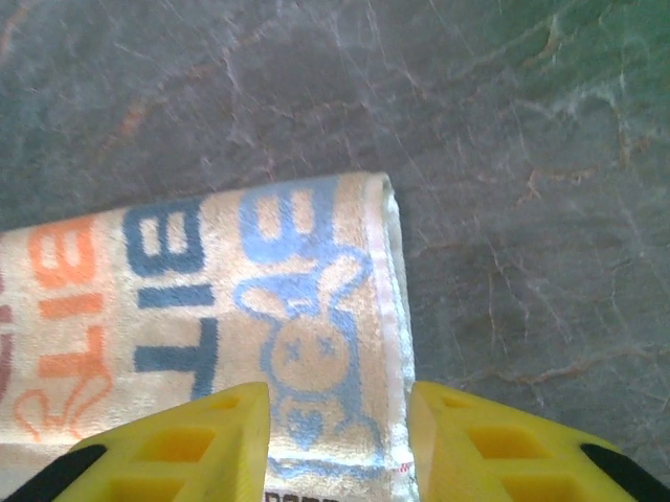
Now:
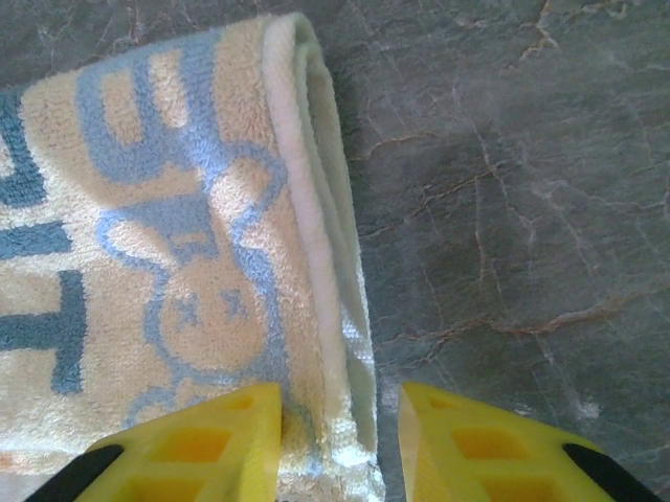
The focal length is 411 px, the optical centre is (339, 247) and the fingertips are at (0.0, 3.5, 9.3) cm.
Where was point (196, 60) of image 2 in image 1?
[321, 196]
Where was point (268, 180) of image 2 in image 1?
[360, 268]
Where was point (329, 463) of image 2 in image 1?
[389, 457]
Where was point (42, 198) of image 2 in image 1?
[200, 268]
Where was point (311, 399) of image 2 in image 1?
[377, 414]
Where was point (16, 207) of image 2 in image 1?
[181, 273]
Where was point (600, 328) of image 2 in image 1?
[575, 382]
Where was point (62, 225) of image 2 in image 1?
[210, 287]
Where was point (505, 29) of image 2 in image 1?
[508, 184]
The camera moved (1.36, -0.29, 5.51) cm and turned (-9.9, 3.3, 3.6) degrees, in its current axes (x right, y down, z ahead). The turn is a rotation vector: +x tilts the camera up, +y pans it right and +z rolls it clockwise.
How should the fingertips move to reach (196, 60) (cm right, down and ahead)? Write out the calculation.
In image 1: (321, 196)
Lens distortion: small
Corrected for the turn = (321, 196) rotated by (9.9, -3.3, -3.6) degrees = (290, 123)
Shift in x = 290 - 196 = 94 px
Pixels from centre = 290 - 339 = -49 px
Depth = (focal length × move right - pixels from centre × move ahead) / shift = (411 × 1.36 - (-49) × 5.51) / 94 = (558.96 - (-269.99)) / 94 = 828.95 / 94 = 8.8 cm
Right of the camera = (x - centre x) × depth / focal length = (196 - 339) × 8.8 / 411 = -3.1 cm
Down from the camera = (y - centre y) × depth / focal length = (60 - 247) × 8.8 / 411 = -4.0 cm
From the fingertips = (right, down, depth) - fingertips = (-3.1, -4.0, 8.8) - (0.0, 3.5, 9.3) = (-3.1, -7.5, -0.5) cm
Would the fingertips close on that exact spot? no
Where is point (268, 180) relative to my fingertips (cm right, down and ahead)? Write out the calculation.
In image 1: (360, 268)
Lens distortion: small
Corrected for the turn = (360, 268) rotated by (9.9, -3.3, -3.6) degrees = (335, 196)
Shift in x = 335 - 268 = 67 px
Pixels from centre = 335 - 339 = -4 px
Depth = (focal length × move right - pixels from centre × move ahead) / shift = (411 × 1.36 - (-4) × 5.51) / 67 = (558.96 - (-22.04)) / 67 = 581 / 67 = 8.7 cm
Right of the camera = (x - centre x) × depth / focal length = (268 - 339) × 8.7 / 411 = -1.5 cm
Down from the camera = (y - centre y) × depth / focal length = (180 - 247) × 8.7 / 411 = -1.4 cm
From the fingertips = (right, down, depth) - fingertips = (-1.5, -1.4, 8.7) - (0.0, 3.5, 9.3) = (-1.5, -4.9, -0.6) cm
Would the fingertips close on that exact spot? no
